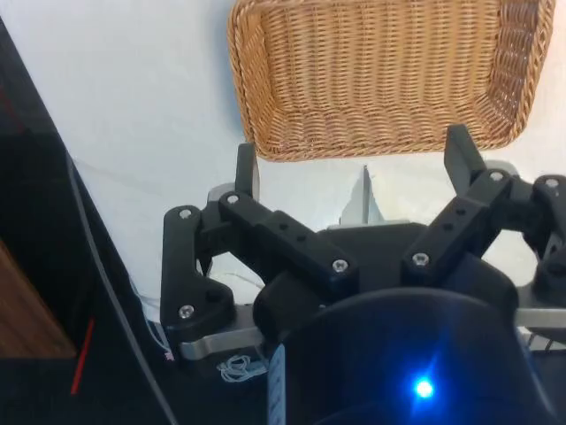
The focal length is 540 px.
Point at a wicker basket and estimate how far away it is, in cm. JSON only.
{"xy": [342, 77], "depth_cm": 58.5}
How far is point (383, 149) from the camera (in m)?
0.596
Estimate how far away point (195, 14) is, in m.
0.550
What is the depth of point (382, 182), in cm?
70.9
